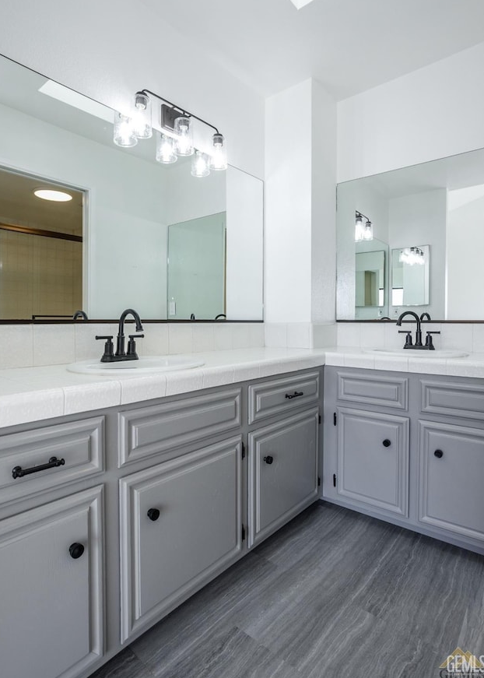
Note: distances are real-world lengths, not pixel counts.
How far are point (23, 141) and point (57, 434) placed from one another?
112 cm

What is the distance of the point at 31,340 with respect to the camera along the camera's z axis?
1.42 meters

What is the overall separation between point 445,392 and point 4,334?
5.86ft

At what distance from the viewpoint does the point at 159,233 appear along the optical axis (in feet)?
6.18

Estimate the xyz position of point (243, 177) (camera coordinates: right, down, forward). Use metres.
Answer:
(0.01, -1.01, 2.39)

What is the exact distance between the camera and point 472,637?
126 cm

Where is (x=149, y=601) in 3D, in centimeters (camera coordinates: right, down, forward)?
(-29, 81, 118)

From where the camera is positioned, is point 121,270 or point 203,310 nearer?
point 121,270

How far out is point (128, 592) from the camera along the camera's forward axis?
1.12 m

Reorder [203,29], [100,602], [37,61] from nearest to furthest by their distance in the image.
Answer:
[100,602]
[37,61]
[203,29]

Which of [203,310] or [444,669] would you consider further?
[203,310]

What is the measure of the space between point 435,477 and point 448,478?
5 centimetres

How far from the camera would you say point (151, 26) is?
1.81m

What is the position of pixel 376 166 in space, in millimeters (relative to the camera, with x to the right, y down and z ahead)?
(851, -1095, 2421)

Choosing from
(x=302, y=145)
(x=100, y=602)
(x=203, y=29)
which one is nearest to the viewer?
(x=100, y=602)

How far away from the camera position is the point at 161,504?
3.96 feet

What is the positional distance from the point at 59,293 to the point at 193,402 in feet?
2.34

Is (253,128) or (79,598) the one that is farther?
(253,128)

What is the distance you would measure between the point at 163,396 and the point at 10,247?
0.81 metres

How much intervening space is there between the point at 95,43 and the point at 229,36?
752 millimetres

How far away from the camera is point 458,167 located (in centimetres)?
214

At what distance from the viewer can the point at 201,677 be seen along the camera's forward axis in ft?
3.66

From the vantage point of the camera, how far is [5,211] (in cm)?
136
